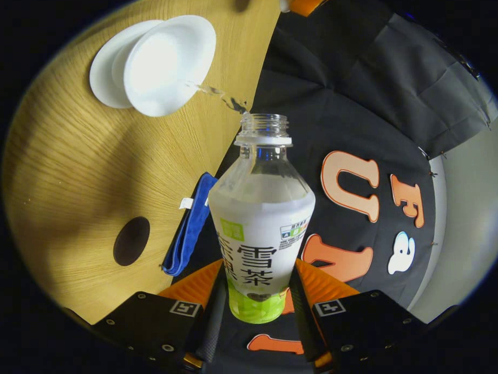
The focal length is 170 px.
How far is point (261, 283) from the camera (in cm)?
9.7
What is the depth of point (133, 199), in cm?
20.4
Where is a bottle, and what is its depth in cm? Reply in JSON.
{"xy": [261, 194], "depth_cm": 7.8}
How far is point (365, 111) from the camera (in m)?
0.730
